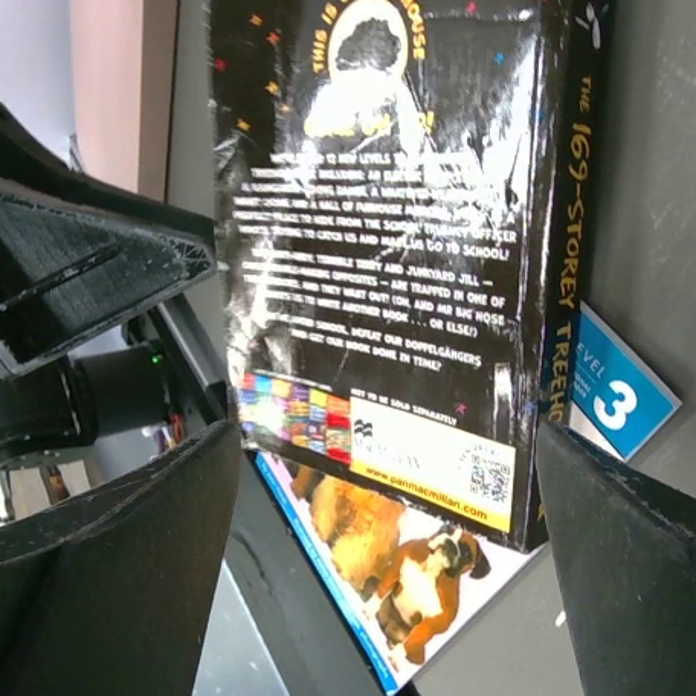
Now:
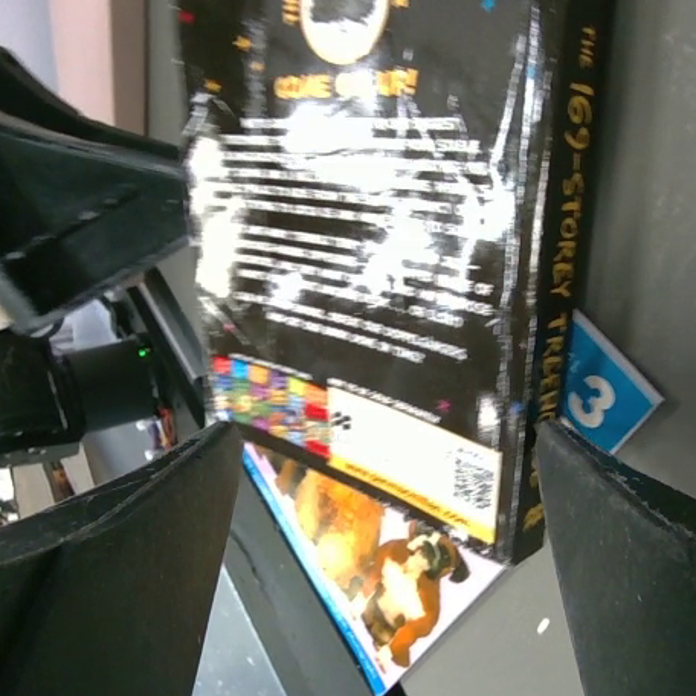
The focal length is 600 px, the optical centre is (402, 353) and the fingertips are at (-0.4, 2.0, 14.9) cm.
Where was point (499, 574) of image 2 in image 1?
[521, 568]
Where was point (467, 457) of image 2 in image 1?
[484, 453]
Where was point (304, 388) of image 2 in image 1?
[326, 399]
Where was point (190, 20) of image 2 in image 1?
[222, 66]
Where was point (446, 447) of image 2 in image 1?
[464, 446]
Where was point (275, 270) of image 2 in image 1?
[300, 291]
